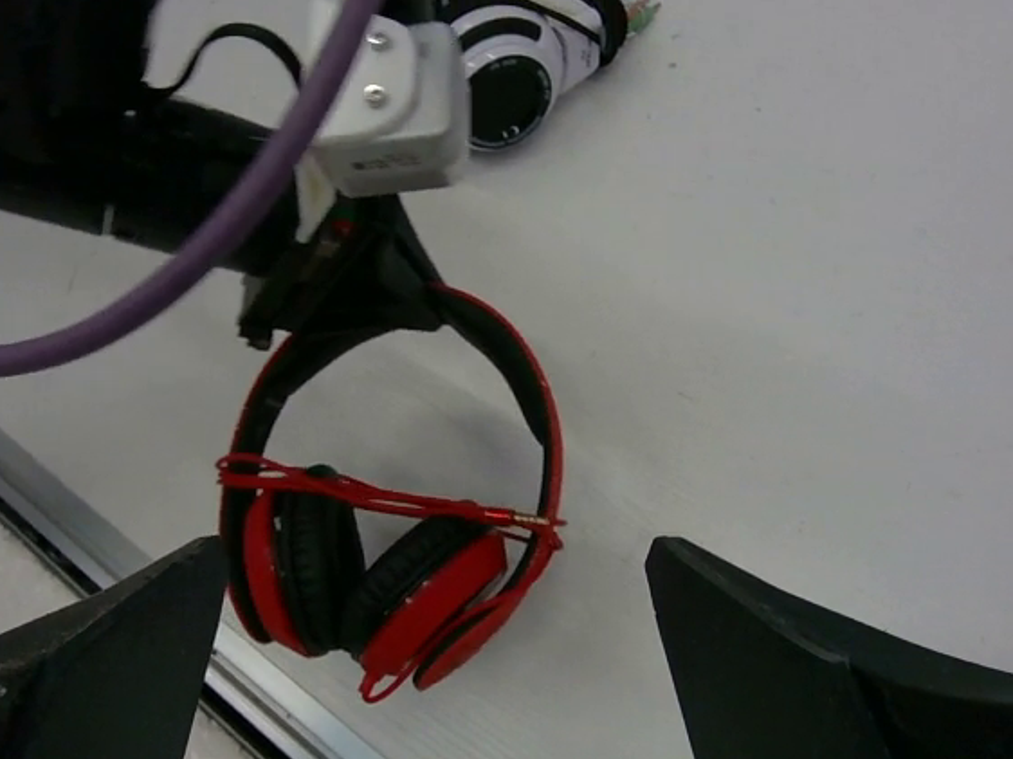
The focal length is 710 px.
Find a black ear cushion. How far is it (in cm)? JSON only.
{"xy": [433, 539], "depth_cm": 29.4}
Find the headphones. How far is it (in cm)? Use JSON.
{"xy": [413, 613], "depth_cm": 28.2}
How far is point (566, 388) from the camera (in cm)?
44.2
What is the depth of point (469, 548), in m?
0.294
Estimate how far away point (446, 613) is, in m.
0.285
